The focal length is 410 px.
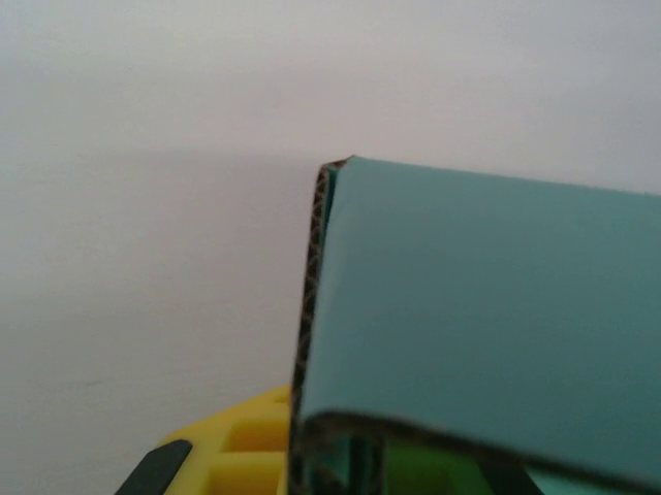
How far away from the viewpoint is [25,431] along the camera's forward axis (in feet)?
0.337

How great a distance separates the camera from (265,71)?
17.4 cm

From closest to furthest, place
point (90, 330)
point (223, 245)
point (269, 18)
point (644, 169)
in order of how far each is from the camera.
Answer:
point (90, 330), point (223, 245), point (269, 18), point (644, 169)

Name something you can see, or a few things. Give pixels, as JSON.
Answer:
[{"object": "paper box", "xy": [485, 309]}]

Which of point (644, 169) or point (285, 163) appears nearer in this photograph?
point (285, 163)

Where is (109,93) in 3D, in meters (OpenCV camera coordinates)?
(-0.081, -0.058, 0.150)

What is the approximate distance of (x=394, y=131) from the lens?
0.586 ft

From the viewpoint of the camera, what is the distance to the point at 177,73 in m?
0.161

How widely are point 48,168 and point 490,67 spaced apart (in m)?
0.211

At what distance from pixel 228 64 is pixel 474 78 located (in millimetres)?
125

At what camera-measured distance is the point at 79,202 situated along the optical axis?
13.0 cm

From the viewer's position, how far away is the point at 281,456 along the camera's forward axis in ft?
0.198

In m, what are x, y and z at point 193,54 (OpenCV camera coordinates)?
(-0.055, -0.081, 0.167)

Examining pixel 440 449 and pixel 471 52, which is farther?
pixel 471 52

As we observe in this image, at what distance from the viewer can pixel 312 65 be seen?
0.182 m

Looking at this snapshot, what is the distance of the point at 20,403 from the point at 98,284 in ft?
0.118

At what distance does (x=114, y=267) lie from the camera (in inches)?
4.92
